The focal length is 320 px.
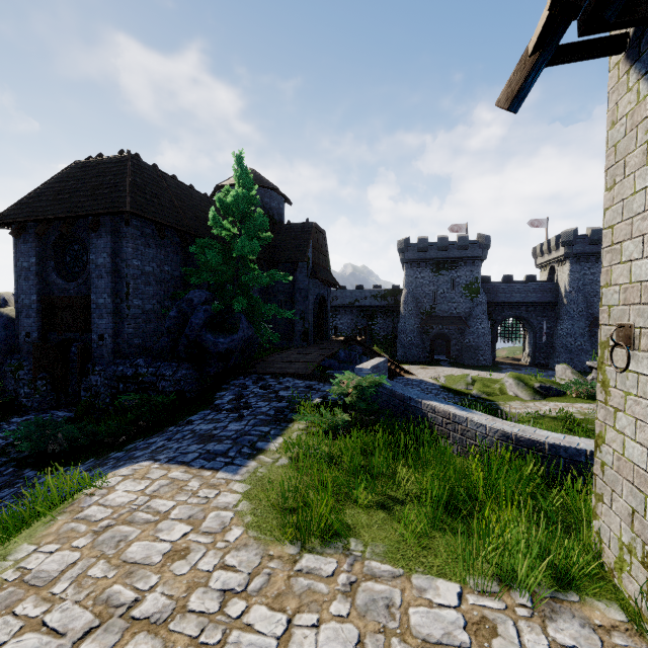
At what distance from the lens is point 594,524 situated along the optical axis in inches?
127

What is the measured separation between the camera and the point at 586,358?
129 feet

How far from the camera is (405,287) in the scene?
45.8 m

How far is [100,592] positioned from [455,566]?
3140 mm

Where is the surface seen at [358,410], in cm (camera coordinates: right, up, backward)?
(75, -185, -694)

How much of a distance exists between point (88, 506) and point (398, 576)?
148 inches

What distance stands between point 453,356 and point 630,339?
1741 inches

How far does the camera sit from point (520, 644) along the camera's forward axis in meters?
2.37

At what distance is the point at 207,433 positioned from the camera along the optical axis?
680cm

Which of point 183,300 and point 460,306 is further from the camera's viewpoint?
point 460,306

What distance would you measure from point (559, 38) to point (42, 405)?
1738cm

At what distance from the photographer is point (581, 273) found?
40.0 metres

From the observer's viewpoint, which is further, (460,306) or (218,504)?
(460,306)

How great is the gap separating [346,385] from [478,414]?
259 centimetres

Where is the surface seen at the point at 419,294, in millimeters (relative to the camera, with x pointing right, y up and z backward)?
(13344, 4166, -45188)

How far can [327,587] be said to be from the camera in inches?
113

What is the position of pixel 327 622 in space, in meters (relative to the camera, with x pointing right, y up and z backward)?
(0.03, -2.34, -2.54)

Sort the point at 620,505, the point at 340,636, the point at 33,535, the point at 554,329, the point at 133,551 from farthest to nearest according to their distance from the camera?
the point at 554,329
the point at 33,535
the point at 133,551
the point at 620,505
the point at 340,636

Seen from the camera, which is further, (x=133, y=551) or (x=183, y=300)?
(x=183, y=300)

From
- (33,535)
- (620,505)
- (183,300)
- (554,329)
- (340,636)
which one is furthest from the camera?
(554,329)

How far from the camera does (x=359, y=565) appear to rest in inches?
122

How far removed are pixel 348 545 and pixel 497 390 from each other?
1712 centimetres

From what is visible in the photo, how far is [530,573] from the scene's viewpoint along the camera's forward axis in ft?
9.12
